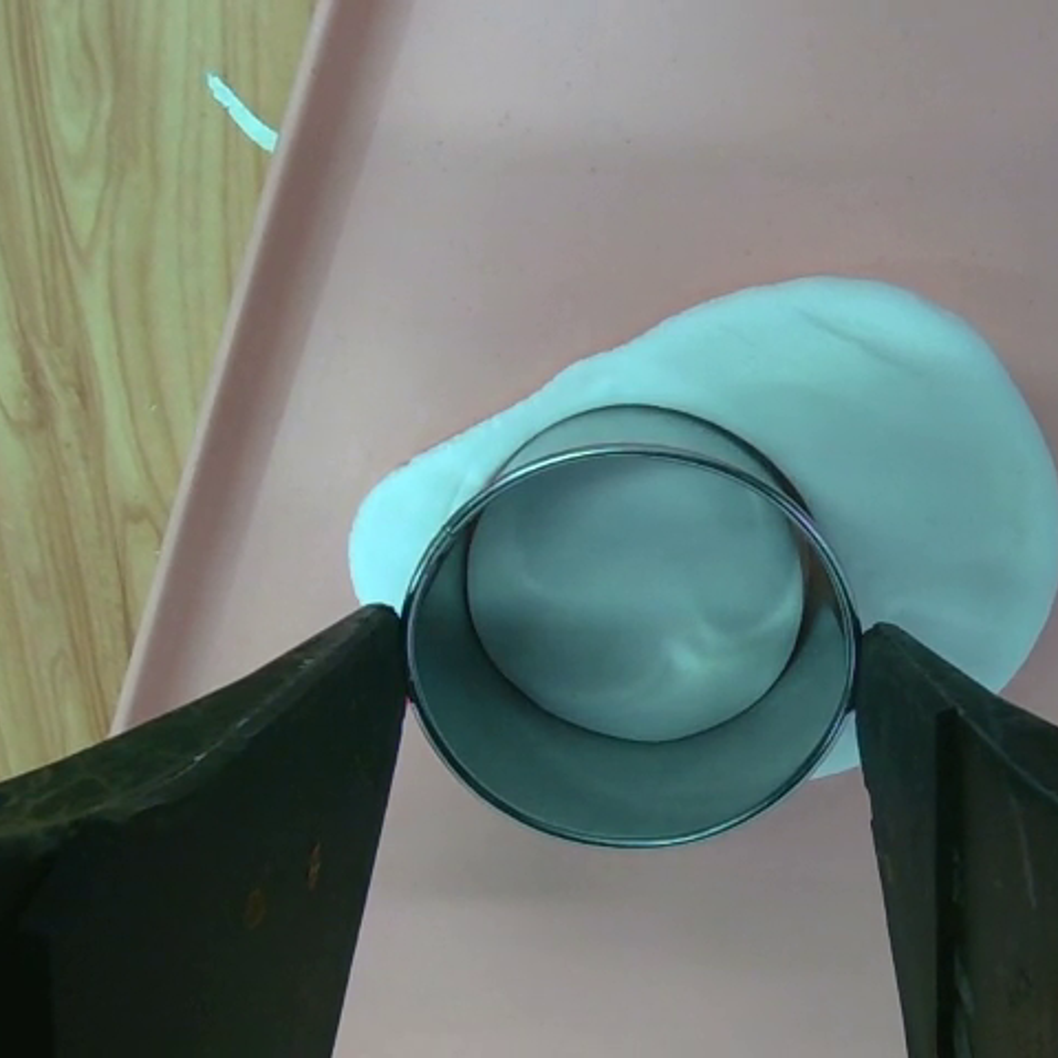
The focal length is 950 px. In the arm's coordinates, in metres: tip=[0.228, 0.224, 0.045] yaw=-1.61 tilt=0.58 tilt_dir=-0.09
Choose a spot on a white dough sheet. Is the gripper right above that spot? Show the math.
White dough sheet: at (823, 364)
Where the gripper would land: (631, 578)
Error right in the picture ≈ 0.032 m
Error up in the picture ≈ 0.040 m
Picture right, in the arm's axes = (cos(yaw), sin(yaw)) = (cos(-1.61), sin(-1.61)) = (-0.039, -0.999)
Picture up, in the arm's axes = (-sin(yaw), cos(yaw)) = (0.999, -0.039)
Move = error right · picture right + error up · picture up = 0.032 · (-0.039, -0.999) + 0.040 · (0.999, -0.039) = (0.039, -0.034) m
Goal = tip + move = (0.228, 0.224) + (0.039, -0.034) = (0.267, 0.190) m
Length of the move = √(0.039² + (-0.034)²) = 0.052 m
Lined up (within 0.02 m)? 0.052 ≥ 0.02, so no
